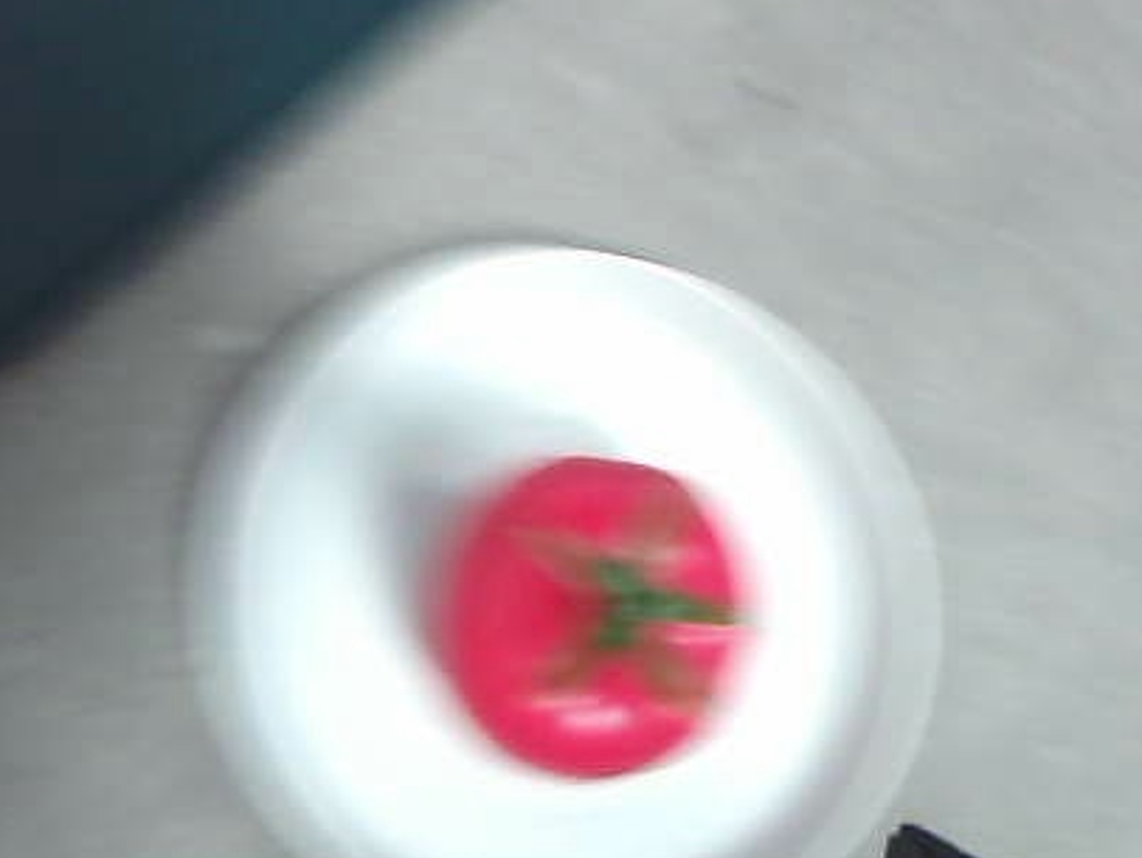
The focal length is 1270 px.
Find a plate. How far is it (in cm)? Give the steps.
Location: (316, 732)
Endpoints: (187, 606), (940, 606)
Size in pixels = 940 - 187 = 753 px
Actual size ≈ 20.6 cm
Depth = focal length · actual size / size in pixels = 1270 · 20.6 / 753 = 34.7 cm
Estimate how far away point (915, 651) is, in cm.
35.1
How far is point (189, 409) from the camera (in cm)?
34.8
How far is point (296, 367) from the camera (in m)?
0.336
